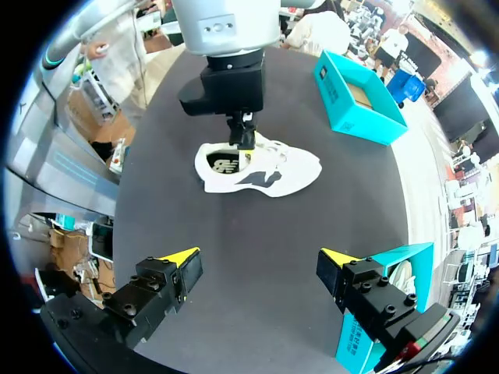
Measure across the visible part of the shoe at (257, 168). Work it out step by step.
Physical size ≈ 12.2 cm
Endpoints: (256, 190), (260, 134)
Apparent size = sqrt((260 - 256)^2 + (190 - 134)^2) = 56 px
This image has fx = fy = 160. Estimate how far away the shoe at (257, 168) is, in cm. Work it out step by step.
Distance from the camera = focal length * physical size / apparent size = 160 * 12.2 / 56 = 34.9 cm
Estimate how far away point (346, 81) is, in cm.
59.5
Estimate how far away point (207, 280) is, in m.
0.319
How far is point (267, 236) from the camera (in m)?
0.366
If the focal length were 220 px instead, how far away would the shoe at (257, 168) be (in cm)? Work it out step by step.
Distance from the camera = focal length * physical size / apparent size = 220 * 12.2 / 56 = 47.9 cm
